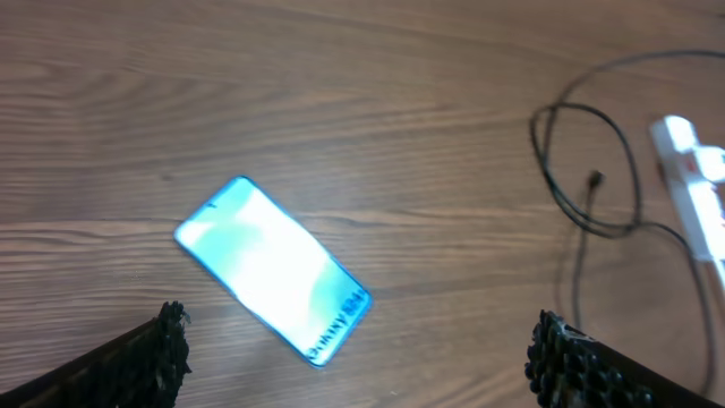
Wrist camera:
Please say whether the phone lies to the right of the robot's hand. True or false?
Answer: false
Work out how far the phone is from the camera's viewpoint. Tell me briefly.
Answer: Its depth is about 29.8 centimeters.
